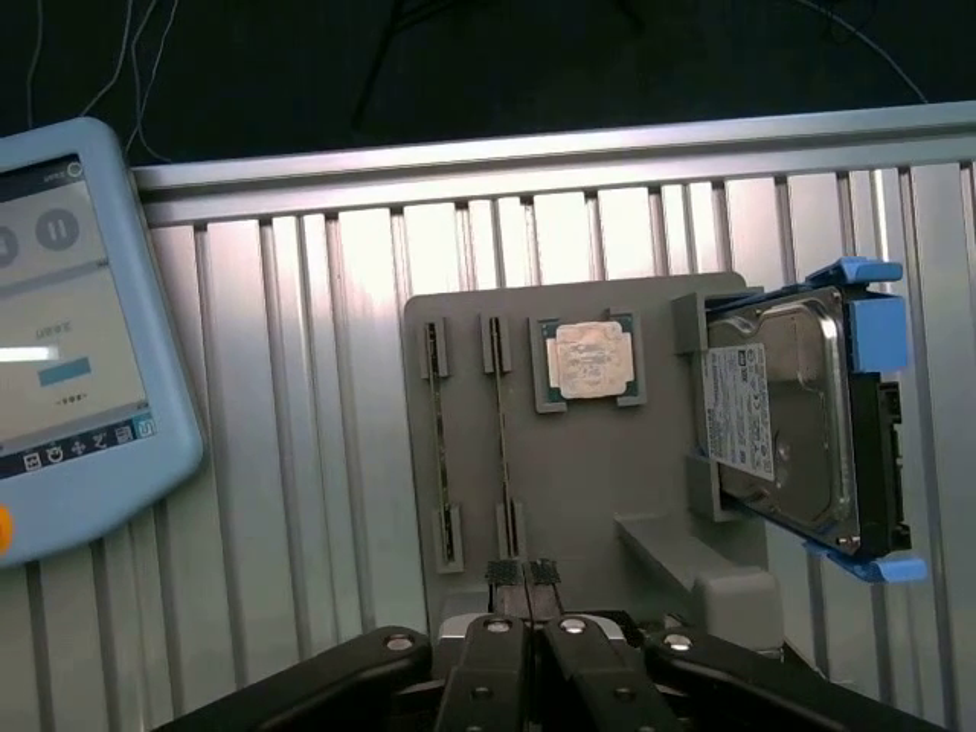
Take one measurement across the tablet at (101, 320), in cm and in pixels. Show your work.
Physical size ≈ 22.7 cm
Edge pixels: (101, 124), (101, 534)
Size in pixels = 534 − 124 = 410 px
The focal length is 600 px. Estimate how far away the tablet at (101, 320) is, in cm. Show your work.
Depth = focal length × physical size ÷ size in pixels = 600 × 22.7 ÷ 410 = 33.2 cm
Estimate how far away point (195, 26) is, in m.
1.19
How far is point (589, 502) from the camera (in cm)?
35.8
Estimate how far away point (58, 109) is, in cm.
119.0
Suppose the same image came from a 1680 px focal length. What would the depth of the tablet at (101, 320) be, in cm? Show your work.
Depth = focal length × physical size ÷ size in pixels = 1680 × 22.7 ÷ 410 = 93.0 cm
